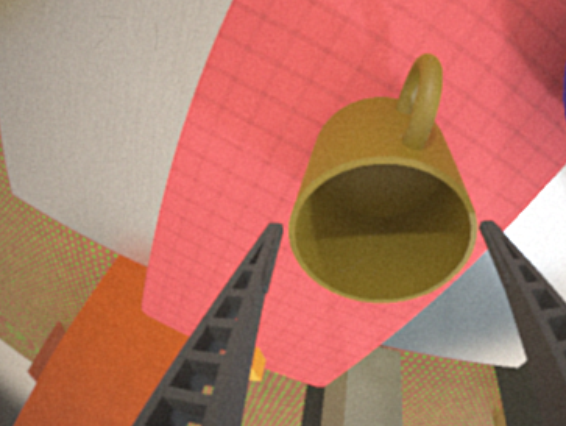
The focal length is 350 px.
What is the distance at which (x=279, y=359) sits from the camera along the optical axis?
386 millimetres

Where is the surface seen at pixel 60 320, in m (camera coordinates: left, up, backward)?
(1.721, -0.831, -2.247)

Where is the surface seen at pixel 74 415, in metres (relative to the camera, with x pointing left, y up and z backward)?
(0.717, -0.664, -0.897)

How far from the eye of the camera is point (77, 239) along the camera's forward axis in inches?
60.63

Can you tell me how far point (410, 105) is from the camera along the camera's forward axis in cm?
16.6

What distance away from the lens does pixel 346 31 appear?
0.566 feet

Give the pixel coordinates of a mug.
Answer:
[384, 206]

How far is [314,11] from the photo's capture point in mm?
170

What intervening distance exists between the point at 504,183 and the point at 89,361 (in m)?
1.33

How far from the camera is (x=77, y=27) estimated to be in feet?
0.67

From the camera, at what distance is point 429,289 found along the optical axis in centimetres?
16.6

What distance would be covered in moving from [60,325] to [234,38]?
284.1 cm

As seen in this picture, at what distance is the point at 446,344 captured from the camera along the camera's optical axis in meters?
0.32
